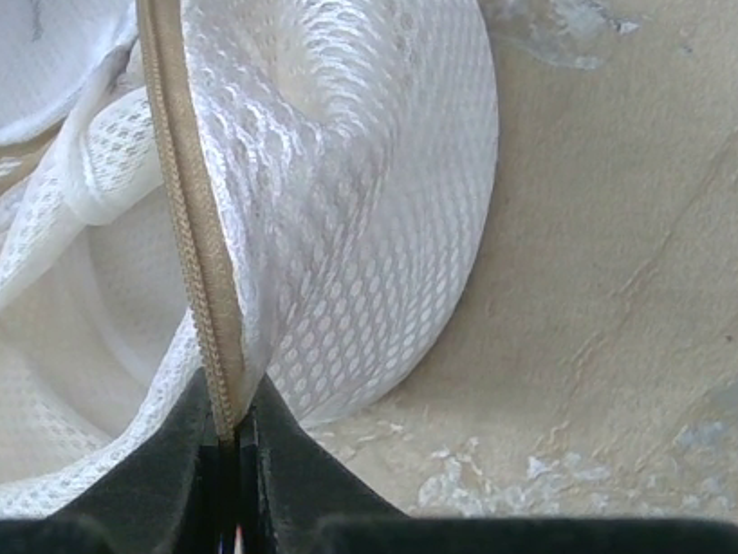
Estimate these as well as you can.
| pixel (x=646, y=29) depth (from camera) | 19.4cm |
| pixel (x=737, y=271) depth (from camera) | 18.7cm |
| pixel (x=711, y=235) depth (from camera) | 18.9cm |
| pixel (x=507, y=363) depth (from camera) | 21.1cm |
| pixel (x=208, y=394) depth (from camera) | 12.1cm |
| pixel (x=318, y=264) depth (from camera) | 15.6cm |
